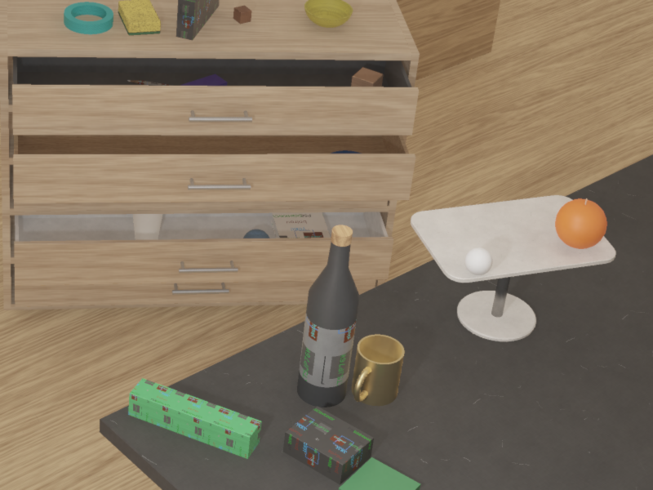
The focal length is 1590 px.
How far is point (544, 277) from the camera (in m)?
2.77
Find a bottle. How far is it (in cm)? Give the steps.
Position in the image: (329, 327)
Endpoints: (306, 313), (356, 319)
Apparent size = √((356 − 306)² + (319 − 313)²) = 50 px
True size ≈ 7.3 cm
Distance = focal length × true size / apparent size = 1590 × 7.3 / 50 = 232.1 cm
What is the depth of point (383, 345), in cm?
246.2
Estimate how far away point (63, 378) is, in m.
3.52
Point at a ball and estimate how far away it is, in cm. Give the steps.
Position in the image: (478, 261)
Endpoints: (469, 251), (488, 270)
Apparent size = √((488 − 469)² + (270 − 251)²) = 27 px
True size ≈ 4.1 cm
Distance = focal length × true size / apparent size = 1590 × 4.1 / 27 = 241.4 cm
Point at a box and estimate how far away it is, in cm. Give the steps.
Position in the image: (194, 418)
Endpoints: (129, 394), (258, 441)
Apparent size = √((258 − 129)² + (441 − 394)²) = 137 px
True size ≈ 20.4 cm
Distance = focal length × true size / apparent size = 1590 × 20.4 / 137 = 236.8 cm
